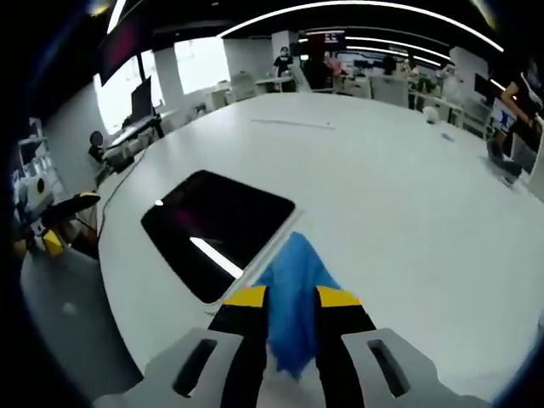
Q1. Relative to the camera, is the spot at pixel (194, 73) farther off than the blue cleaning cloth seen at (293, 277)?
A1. yes

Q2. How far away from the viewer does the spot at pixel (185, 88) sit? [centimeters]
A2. about 342.3 cm

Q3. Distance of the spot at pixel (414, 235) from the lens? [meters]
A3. about 0.173 m

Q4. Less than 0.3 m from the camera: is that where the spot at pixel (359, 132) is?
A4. no

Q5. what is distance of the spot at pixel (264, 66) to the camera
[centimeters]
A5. about 473.1 cm

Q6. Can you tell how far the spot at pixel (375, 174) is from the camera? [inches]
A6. about 10.4 in

